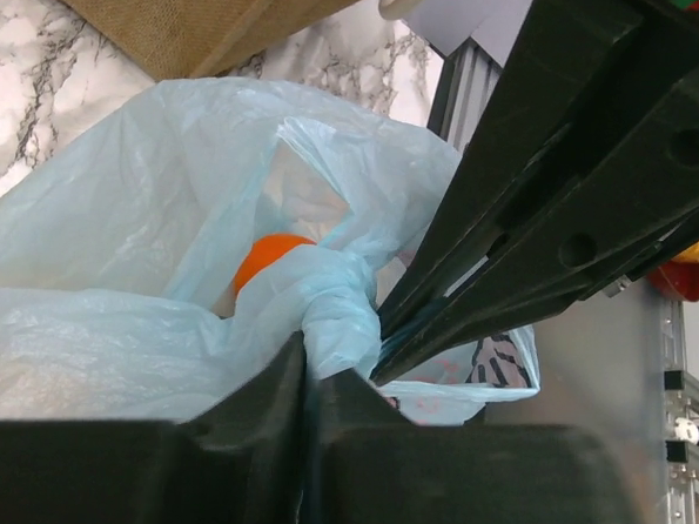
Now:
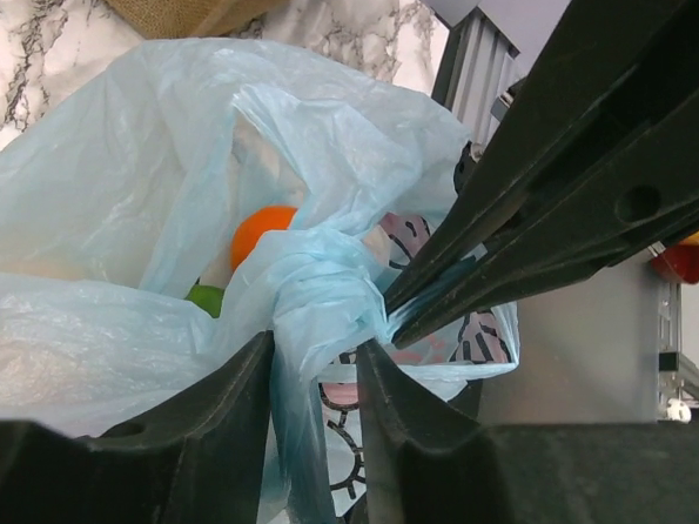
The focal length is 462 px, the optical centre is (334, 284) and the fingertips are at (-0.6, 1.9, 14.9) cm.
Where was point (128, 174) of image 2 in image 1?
[142, 206]
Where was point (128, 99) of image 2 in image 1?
[146, 135]
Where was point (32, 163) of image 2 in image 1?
[48, 196]
